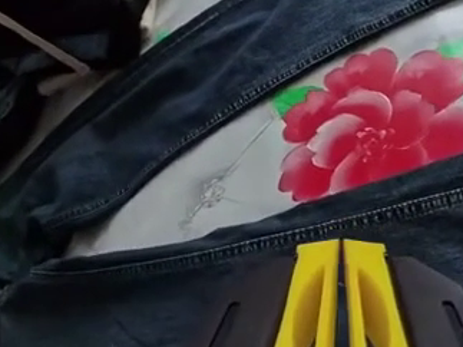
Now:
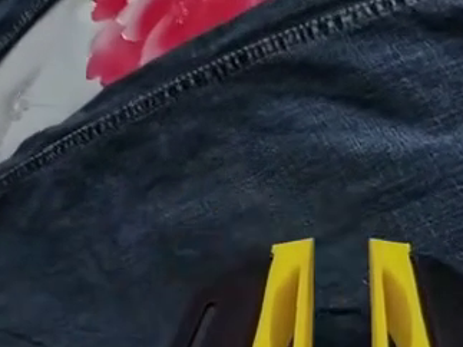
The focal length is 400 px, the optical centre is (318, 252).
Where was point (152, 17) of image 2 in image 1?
[339, 151]
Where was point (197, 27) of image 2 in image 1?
[379, 171]
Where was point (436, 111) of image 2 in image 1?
out of view
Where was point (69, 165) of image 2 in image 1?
[263, 260]
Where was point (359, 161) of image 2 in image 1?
out of view
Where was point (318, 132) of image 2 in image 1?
out of view
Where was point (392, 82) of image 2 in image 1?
out of view
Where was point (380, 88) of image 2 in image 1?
out of view
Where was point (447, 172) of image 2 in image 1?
out of view
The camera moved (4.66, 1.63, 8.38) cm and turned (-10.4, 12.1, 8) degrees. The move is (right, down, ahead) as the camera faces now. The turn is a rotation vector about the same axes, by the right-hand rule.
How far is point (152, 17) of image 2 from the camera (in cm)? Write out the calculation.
Match in image 1: (339, 151)
Lens distortion: too large to triangulate
Depth by eye ≈ 23.7 cm
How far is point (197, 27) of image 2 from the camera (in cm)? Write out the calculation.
Match in image 1: (379, 171)
Lens distortion: too large to triangulate
Depth by eye ≈ 22.8 cm
